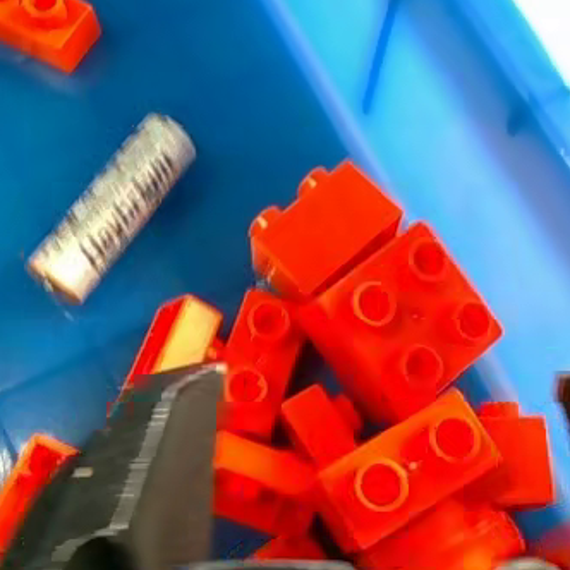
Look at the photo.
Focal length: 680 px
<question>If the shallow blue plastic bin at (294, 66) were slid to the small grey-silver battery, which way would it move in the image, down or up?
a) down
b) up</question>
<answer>a</answer>
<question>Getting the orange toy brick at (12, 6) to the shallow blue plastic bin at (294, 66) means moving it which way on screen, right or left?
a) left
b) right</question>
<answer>b</answer>
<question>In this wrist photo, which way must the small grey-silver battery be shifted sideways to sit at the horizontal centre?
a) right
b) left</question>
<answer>a</answer>
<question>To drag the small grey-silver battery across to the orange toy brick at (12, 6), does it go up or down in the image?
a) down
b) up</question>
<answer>b</answer>
